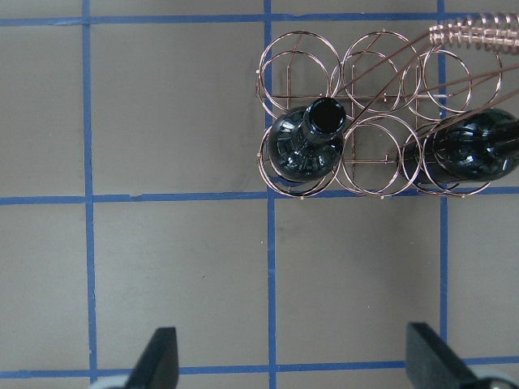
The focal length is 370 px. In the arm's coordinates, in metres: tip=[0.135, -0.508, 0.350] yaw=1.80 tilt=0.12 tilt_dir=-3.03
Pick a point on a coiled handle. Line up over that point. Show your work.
Coiled handle: at (492, 32)
Going straight down, the gripper lands at: (268, 244)
Error right in the image ≈ 0.107 m
Error up in the image ≈ 0.138 m
Image right, in the arm's axes = (cos(yaw), sin(yaw)) = (cos(1.80), sin(1.80)) = (-0.227, 0.974)
Image up, in the arm's axes = (-sin(yaw), cos(yaw)) = (-0.974, -0.227)
Move = error right * image right + error up * image up = 0.107 * (-0.227, 0.974) + 0.138 * (-0.974, -0.227) = (-0.159, 0.073) m
Target = tip + move = (0.135, -0.508) + (-0.159, 0.073) = (-0.024, -0.435) m
Distance to move = sqrt((-0.159)^2 + 0.073^2) = 0.175 m
Lined up before the move (within 0.02 m)? 0.175 >= 0.02, so no
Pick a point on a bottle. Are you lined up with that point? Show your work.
Bottle: at (318, 126)
Going straight down, the gripper lands at: (268, 244)
Error right in the image ≈ 0.030 m
Error up in the image ≈ 0.107 m
Image right, in the arm's axes = (cos(yaw), sin(yaw)) = (cos(1.80), sin(1.80)) = (-0.227, 0.974)
Image up, in the arm's axes = (-sin(yaw), cos(yaw)) = (-0.974, -0.227)
Move = error right * image right + error up * image up = 0.030 * (-0.227, 0.974) + 0.107 * (-0.974, -0.227) = (-0.111, 0.005) m
Target = tip + move = (0.135, -0.508) + (-0.111, 0.005) = (0.024, -0.503) m
Distance to move = sqrt((-0.111)^2 + 0.005^2) = 0.111 m
Lined up (within 0.02 m)? 0.111 >= 0.02, so no
